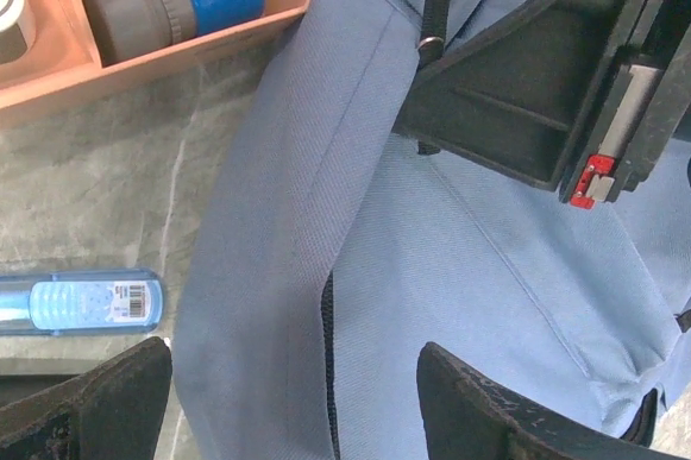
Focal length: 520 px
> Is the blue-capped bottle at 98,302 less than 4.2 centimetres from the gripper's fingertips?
no
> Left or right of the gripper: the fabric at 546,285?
Easy: right.
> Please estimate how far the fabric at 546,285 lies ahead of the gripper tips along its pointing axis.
Around 10.1 centimetres forward.
